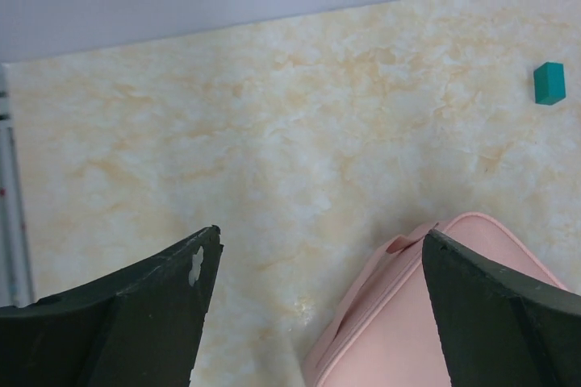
Operator: Please estimate the real-world length of the teal block at (548, 74), taking its longest visible dimension.
(1) 10.2 cm
(2) 5.6 cm
Robot: 2
Operator: From where this photo was taken, how far away is the teal block at (548, 74)?
(1) 72.5 cm
(2) 46.1 cm
(3) 29.3 cm
Robot: 2
